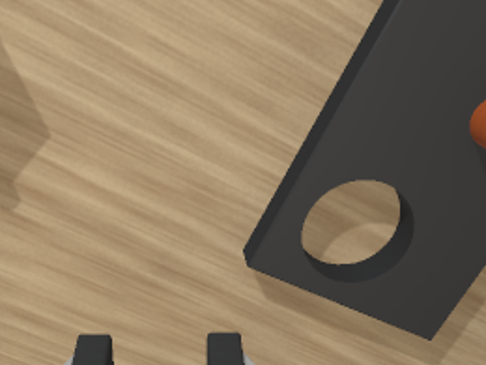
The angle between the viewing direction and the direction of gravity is 23 deg.
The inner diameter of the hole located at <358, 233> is 25 mm.
